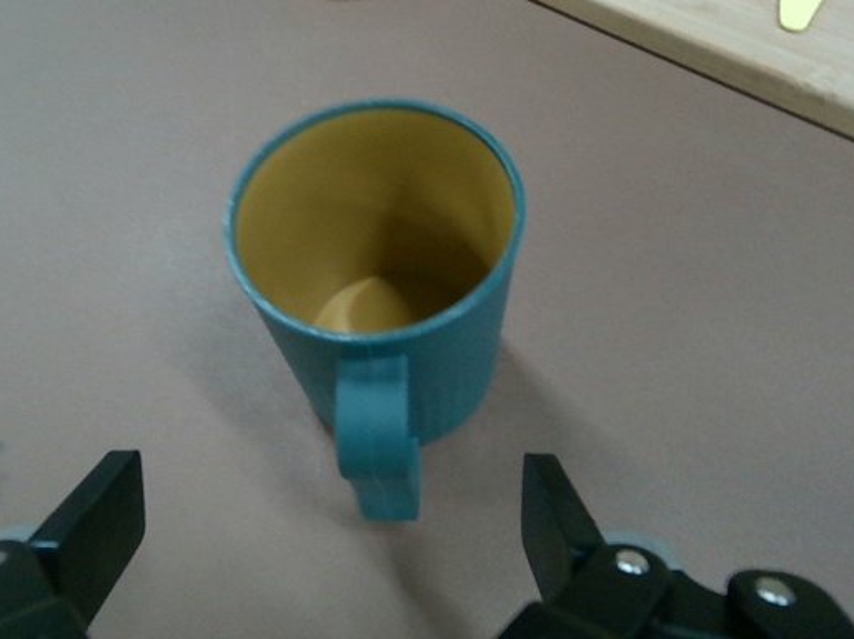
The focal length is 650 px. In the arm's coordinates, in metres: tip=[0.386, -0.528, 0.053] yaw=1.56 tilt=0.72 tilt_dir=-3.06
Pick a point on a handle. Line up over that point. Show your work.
Handle: pixel (375, 431)
Going straight down, the gripper lands at: (361, 544)
Offset right in the image ≈ 0.013 m
Offset up in the image ≈ 0.008 m
Image right, in the arm's axes = (cos(yaw), sin(yaw)) = (cos(1.56), sin(1.56)) = (0.011, 1.000)
Image up, in the arm's axes = (-sin(yaw), cos(yaw)) = (-1.000, 0.011)
Move = offset right * image right + offset up * image up = 0.013 * (0.011, 1.000) + 0.008 * (-1.000, 0.011) = (-0.008, 0.013) m
New position = tip + move = (0.386, -0.528) + (-0.008, 0.013) = (0.378, -0.515) m
Distance to move = sqrt((-0.008)^2 + 0.013^2) = 0.015 m
Already lined up (within 0.02 m)? 0.015 < 0.02, so yes
